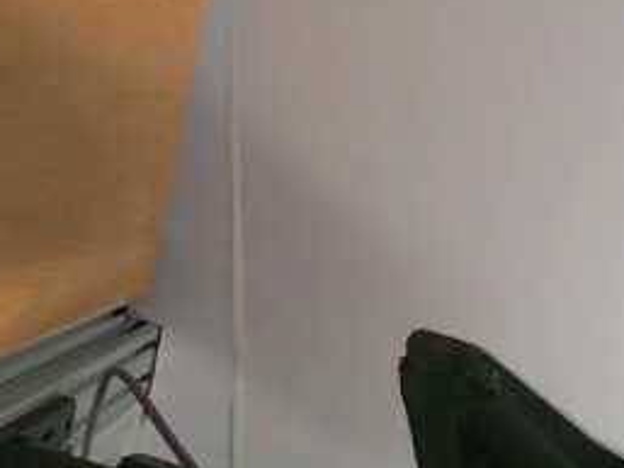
Q: Tell me the distance from the camera to the spot at pixel (200, 250). In inches, please. No need to be exact.
A: 31 inches.
Q: What is the true 3D distance from the spot at pixel (319, 226) to the spot at pixel (161, 100) (inches)? No need to be exact.
A: 7 inches
Q: how far is it the spot at pixel (200, 250) to the spot at pixel (593, 212)
In inches, please. No need to be exact.
A: Around 12 inches.
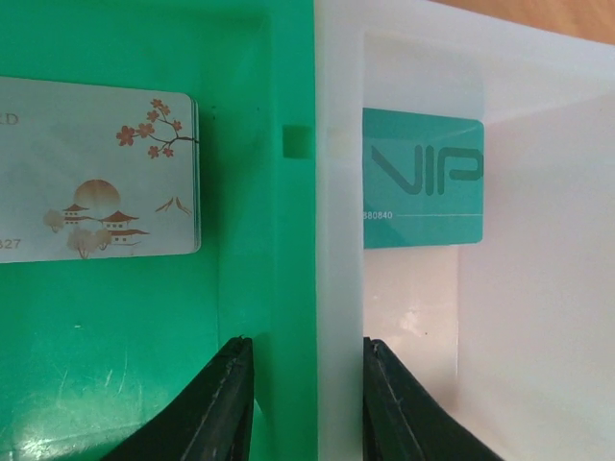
Q: Tell me the distance from the camera to the spot at pixel (540, 405). In inches, please. No need to be exact.
A: 6 inches.
Q: What is the true 3D distance from the spot at pixel (400, 84) to the spot at pixel (540, 405) (inches)? No need to be exact.
A: 5 inches
Q: how far is it the spot at pixel (22, 146) to the spot at pixel (613, 101)
In inches, please. No need to be exact.
A: Around 7 inches.
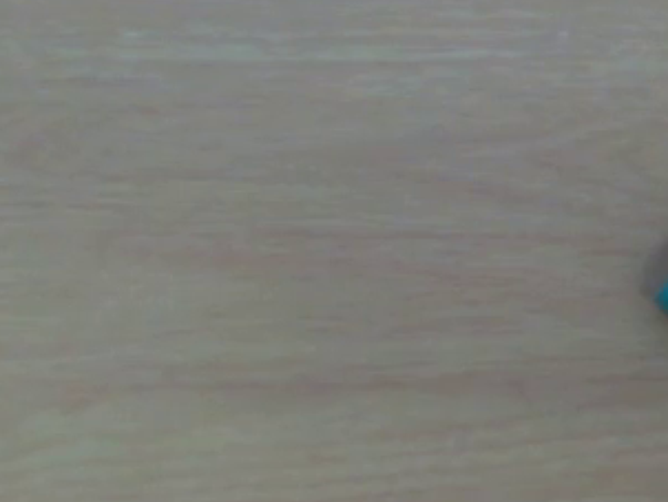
Q: Tell me the distance from the camera to the spot at pixel (372, 208). In inches, please. No need to be exact.
A: 14 inches.
Q: What is the true 3D distance from the spot at pixel (113, 63) to the spot at pixel (520, 273) (inches)? No need to be exact.
A: 8 inches
Q: how far is it the spot at pixel (118, 100) to the spot at pixel (251, 264)
In inches, please. No need to be exact.
A: Around 4 inches.
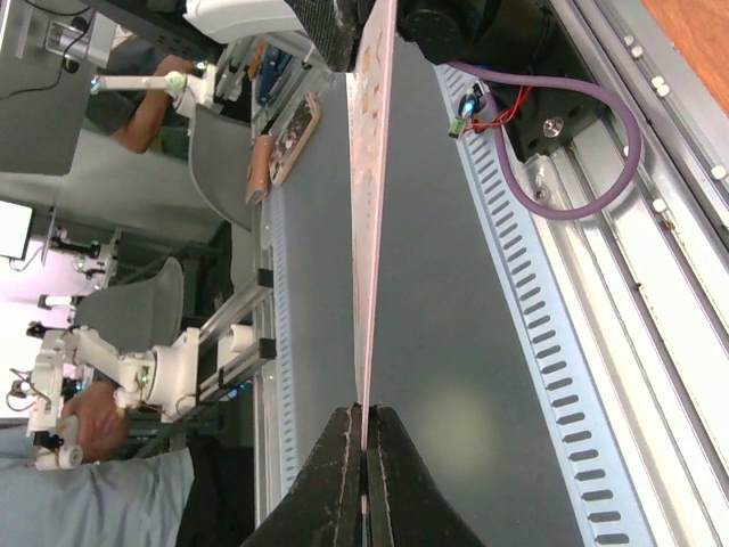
Q: Tell me the distance from the camera to the spot at pixel (75, 62). In inches, please. No need to be exact.
A: 28 inches.
Q: What is the true 3D distance from the spot at pixel (149, 172) to the spot at pixel (542, 164) (inches)? No need to be exact.
A: 124 inches
Q: how far is it the spot at pixel (65, 270) to the spot at pixel (214, 460)
In inches, please. No need to be exact.
A: Around 118 inches.
